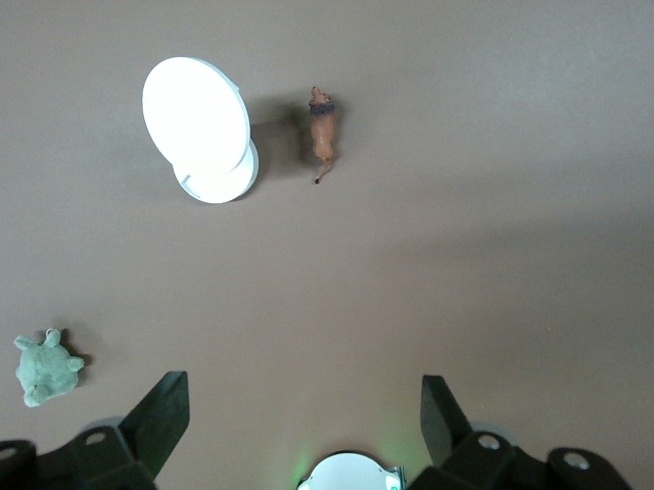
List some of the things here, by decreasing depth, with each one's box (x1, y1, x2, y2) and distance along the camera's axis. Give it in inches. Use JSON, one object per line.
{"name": "mint green plush toy", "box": [14, 329, 84, 407], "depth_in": 24.7}
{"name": "brown toy animal", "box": [309, 87, 336, 184], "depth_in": 20.0}
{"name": "white dome device", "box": [142, 57, 259, 203], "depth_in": 15.0}

